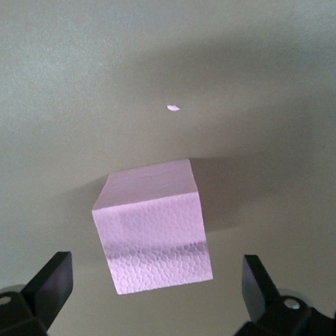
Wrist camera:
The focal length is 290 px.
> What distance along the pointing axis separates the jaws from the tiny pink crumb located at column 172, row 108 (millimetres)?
roughly 49mm
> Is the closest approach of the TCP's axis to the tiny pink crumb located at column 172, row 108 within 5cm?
nope
